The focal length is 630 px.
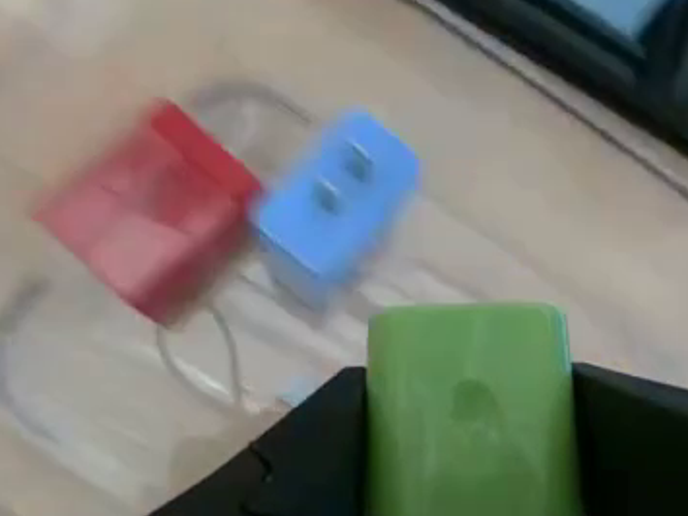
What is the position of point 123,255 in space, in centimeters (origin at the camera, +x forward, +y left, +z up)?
(19.1, 6.4, 0.1)

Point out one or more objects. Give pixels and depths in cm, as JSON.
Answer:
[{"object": "lilac-blue block", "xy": [338, 194], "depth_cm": 17.6}, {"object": "red block", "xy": [152, 204], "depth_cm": 19.5}]

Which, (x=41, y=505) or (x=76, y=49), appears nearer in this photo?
(x=41, y=505)

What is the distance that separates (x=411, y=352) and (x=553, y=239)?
164 mm

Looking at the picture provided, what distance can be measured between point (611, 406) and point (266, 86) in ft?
0.650

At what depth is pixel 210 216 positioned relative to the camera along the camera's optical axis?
0.197 m

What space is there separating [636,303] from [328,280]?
13.1 cm

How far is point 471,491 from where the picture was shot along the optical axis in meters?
0.084

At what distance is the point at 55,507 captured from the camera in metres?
0.206

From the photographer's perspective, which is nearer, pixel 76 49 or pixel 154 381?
pixel 154 381

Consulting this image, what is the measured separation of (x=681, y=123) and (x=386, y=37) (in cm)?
12.1

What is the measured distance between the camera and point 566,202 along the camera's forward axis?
0.799ft

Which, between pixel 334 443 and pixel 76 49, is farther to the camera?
pixel 76 49

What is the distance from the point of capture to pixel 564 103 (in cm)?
25.3

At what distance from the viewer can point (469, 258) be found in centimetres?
23.5

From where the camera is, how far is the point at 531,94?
254mm

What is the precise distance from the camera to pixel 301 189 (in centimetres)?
17.6

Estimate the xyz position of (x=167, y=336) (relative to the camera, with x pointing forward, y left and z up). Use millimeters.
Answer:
(222, 59, -27)
